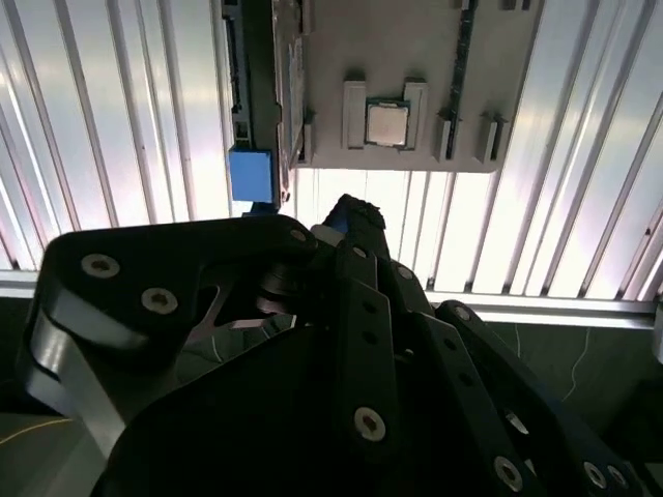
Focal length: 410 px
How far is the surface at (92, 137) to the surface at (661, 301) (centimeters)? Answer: From the surface at (92, 137) to the surface at (661, 301) it is 57.8 centimeters.
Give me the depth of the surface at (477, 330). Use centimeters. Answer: From the viewpoint of this photo, the surface at (477, 330) is 11.3 centimeters away.
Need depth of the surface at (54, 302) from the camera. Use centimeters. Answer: The distance from the camera to the surface at (54, 302) is 6.8 centimeters.
